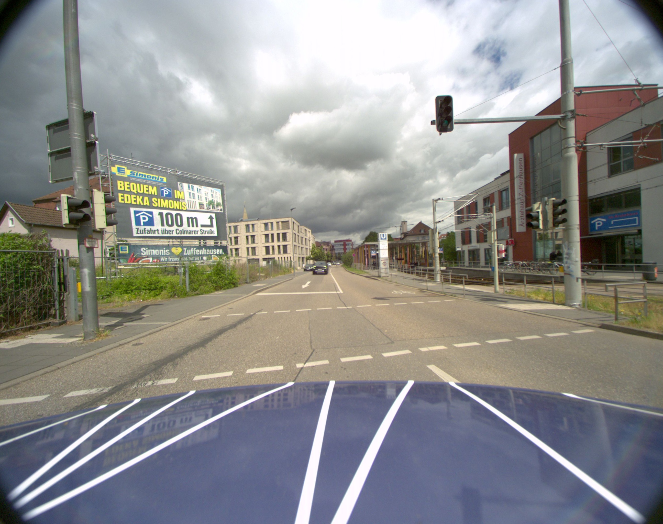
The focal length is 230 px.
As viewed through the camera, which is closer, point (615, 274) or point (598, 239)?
point (615, 274)

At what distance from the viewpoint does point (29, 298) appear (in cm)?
571

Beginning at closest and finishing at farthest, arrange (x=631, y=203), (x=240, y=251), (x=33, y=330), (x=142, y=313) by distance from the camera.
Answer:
(x=33, y=330) < (x=142, y=313) < (x=631, y=203) < (x=240, y=251)

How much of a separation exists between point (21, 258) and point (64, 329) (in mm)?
1998

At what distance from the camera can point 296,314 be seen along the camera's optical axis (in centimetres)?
760

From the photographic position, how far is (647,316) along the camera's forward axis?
227 inches

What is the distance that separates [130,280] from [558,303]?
18.1 m

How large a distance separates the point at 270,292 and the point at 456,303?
9560 mm

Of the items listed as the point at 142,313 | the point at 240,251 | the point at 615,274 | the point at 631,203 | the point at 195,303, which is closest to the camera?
the point at 142,313

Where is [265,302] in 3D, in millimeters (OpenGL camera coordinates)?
(-2900, -1636, -10036)

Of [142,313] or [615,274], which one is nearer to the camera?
[142,313]

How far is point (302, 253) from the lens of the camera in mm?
76487

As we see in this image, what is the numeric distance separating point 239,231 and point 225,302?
63292mm

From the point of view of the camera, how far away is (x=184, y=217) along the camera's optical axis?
48.0ft

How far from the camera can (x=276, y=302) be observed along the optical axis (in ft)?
33.4

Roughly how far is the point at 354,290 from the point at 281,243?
179ft

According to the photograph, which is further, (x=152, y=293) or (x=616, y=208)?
(x=616, y=208)

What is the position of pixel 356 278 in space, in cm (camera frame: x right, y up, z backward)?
(230, -138, -2296)

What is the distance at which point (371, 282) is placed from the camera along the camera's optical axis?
18680mm

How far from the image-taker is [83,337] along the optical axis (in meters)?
5.59

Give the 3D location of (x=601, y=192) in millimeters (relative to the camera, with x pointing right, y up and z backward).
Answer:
(22928, 6113, -19839)

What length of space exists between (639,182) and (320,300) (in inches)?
1015

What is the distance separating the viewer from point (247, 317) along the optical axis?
24.2 feet
